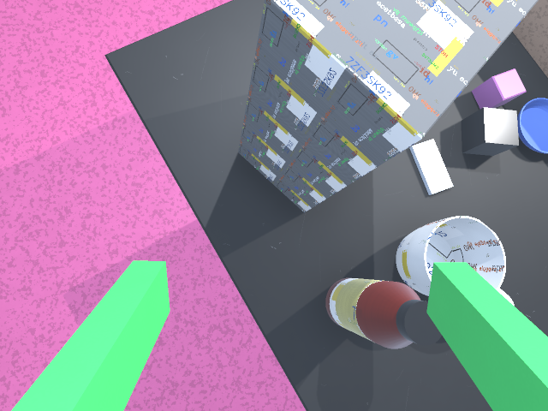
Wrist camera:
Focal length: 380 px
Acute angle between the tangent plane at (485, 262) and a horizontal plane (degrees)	87 degrees
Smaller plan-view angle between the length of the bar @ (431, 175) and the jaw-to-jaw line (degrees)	69 degrees
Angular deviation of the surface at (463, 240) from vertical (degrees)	7 degrees
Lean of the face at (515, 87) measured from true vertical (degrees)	90 degrees
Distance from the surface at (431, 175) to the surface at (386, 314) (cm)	22.4 cm
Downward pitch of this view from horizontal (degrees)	78 degrees
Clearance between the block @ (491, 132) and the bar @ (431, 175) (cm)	3.3 cm
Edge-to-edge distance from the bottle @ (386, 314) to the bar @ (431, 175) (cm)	13.3 cm
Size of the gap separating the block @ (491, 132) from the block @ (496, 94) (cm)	1.3 cm
